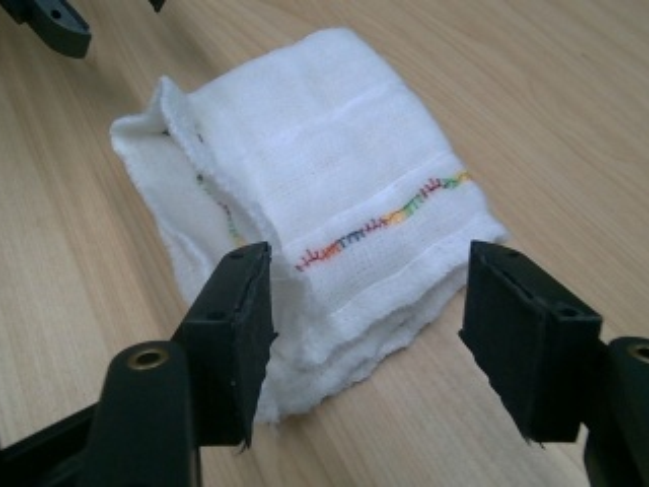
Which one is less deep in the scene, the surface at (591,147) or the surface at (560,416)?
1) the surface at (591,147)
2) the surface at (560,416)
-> 2
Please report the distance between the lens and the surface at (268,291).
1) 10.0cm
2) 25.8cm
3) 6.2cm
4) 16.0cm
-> 1
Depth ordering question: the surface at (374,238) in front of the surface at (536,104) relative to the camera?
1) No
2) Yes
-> 2
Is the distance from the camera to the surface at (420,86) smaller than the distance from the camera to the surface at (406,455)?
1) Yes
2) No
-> 2
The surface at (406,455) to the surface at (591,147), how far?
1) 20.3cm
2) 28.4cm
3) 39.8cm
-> 1
